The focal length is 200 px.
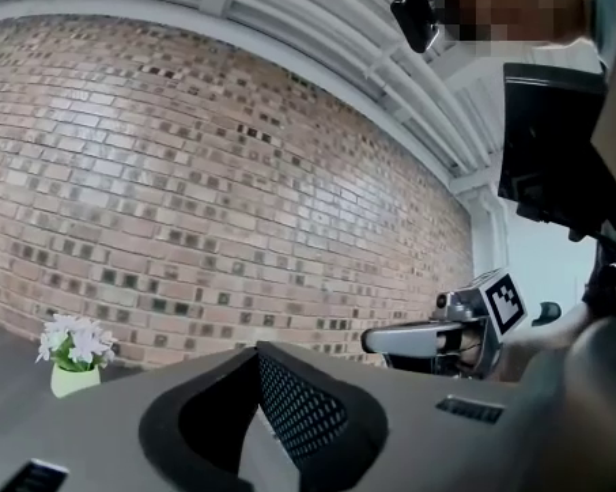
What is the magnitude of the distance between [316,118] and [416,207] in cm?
103.7

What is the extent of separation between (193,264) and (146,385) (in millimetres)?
670

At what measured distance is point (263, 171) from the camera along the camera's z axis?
82.4 cm

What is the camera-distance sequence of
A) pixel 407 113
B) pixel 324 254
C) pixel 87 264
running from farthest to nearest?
pixel 407 113, pixel 324 254, pixel 87 264

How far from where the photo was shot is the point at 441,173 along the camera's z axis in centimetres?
208.3

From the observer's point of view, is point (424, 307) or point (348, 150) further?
point (424, 307)

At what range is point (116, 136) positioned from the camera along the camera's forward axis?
48.0 centimetres

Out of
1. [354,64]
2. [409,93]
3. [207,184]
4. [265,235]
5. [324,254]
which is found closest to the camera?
[207,184]

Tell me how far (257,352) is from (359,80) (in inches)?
78.51

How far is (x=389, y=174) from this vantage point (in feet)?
4.610

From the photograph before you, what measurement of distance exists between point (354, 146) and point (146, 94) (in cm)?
114.9

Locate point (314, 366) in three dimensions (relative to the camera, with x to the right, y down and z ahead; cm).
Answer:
(0.5, 5.1, 8.1)

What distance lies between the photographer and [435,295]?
5.394 feet

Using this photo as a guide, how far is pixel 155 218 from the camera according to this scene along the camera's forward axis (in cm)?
56.1

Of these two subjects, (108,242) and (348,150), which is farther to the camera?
(348,150)

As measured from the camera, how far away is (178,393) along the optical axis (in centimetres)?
4.8

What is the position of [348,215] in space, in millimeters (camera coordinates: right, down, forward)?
(217, -160, 1093)

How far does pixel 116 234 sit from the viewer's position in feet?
1.569

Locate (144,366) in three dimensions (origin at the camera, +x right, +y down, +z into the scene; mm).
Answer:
(-515, 416, 486)

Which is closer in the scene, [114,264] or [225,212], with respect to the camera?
[114,264]

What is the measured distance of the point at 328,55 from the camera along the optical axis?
1167 mm

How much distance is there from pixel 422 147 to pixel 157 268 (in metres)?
2.359

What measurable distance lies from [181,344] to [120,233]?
43.5cm
